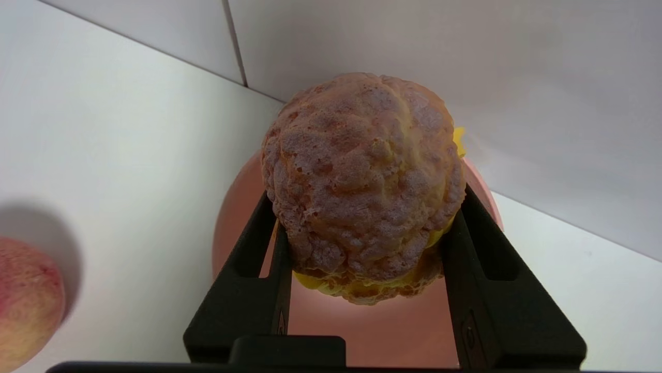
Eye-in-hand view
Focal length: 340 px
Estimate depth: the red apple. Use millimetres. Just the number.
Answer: 177
